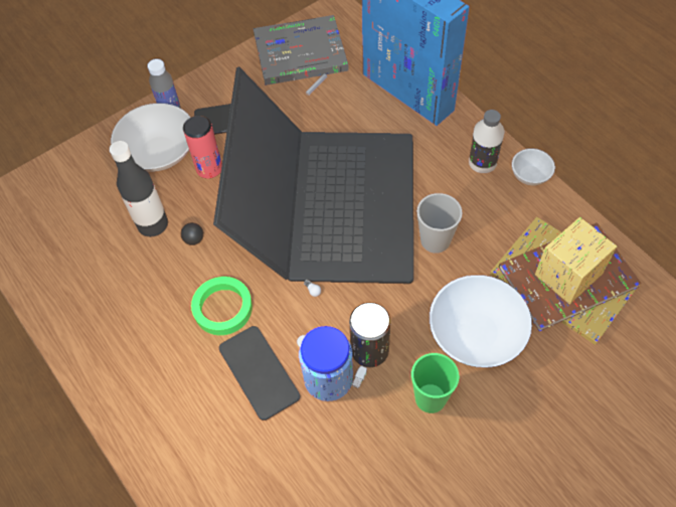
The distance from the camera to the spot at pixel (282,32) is 1.70m.
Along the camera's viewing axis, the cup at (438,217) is 1.43m out.
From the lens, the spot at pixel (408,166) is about 1.52m away.
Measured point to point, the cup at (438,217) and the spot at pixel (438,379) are 0.31m apart.
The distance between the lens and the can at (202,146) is 1.45m.
